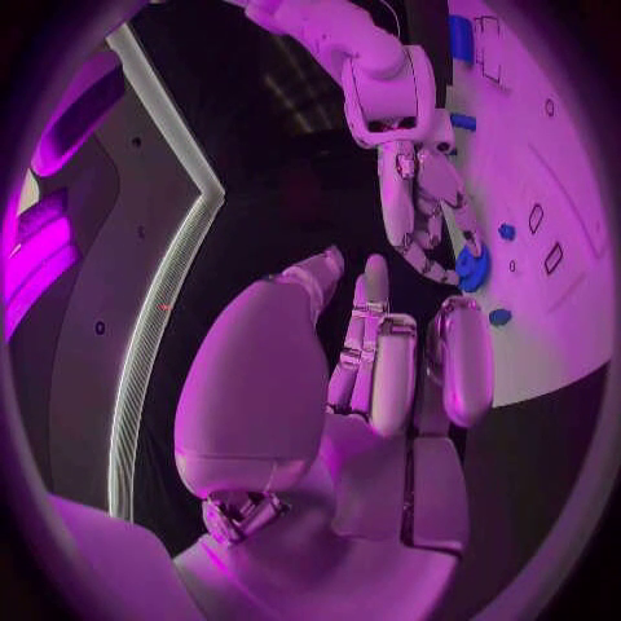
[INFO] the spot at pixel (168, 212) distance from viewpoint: 44.3 inches
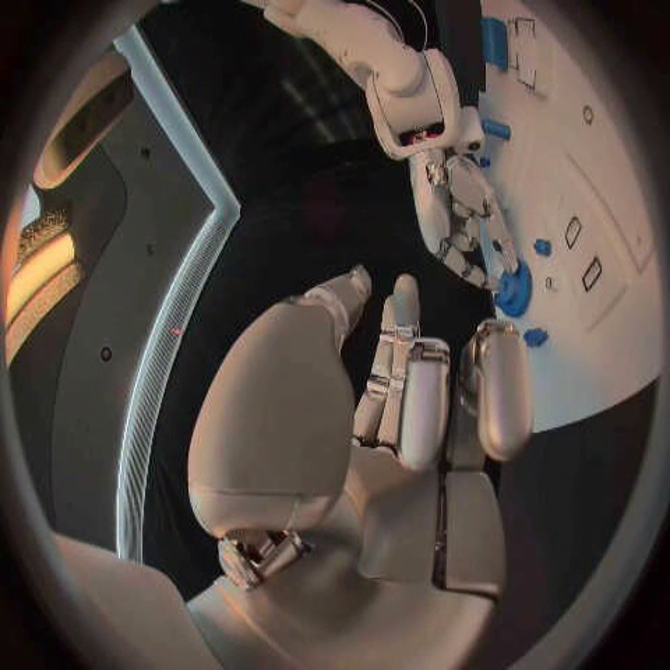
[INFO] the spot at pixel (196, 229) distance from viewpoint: 48.9 inches
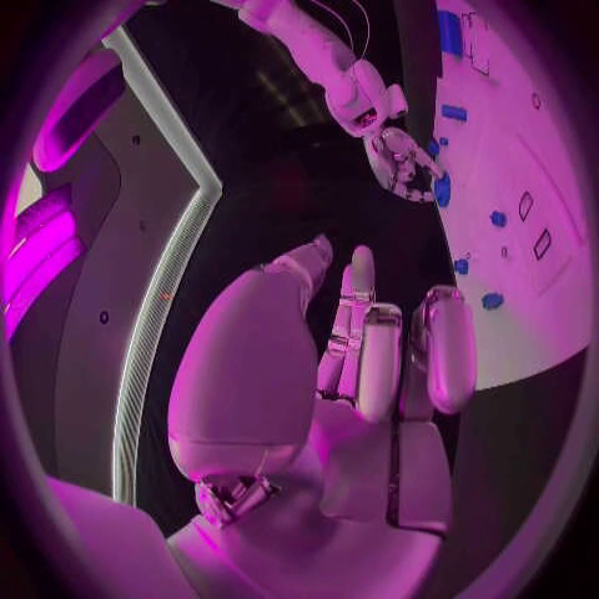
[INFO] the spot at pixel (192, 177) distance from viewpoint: 52.5 inches
